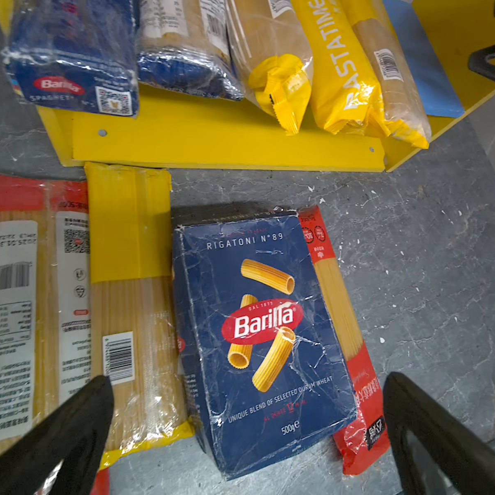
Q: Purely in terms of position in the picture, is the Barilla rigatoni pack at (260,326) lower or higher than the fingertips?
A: higher
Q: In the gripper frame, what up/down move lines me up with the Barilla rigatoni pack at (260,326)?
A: down by 104 mm
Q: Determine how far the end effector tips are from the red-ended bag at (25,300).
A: 235 mm
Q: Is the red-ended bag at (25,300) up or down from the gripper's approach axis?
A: down
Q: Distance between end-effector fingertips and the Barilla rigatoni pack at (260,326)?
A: 176 mm
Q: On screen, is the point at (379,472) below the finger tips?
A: yes
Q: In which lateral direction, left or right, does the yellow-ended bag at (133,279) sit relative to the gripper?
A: left
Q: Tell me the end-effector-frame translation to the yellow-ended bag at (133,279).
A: left by 111 mm, down by 68 mm, forward by 166 mm
